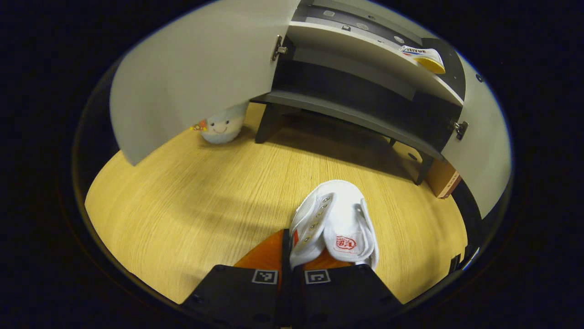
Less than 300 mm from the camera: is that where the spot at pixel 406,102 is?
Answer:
No
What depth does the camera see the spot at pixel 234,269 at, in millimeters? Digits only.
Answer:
61
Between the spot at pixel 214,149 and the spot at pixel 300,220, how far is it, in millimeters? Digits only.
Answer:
246
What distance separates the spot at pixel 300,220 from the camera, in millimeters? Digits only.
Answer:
140
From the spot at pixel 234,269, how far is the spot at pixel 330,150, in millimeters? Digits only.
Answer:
340
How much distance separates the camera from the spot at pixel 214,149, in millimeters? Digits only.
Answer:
280
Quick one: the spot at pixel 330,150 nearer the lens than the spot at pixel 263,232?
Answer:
No
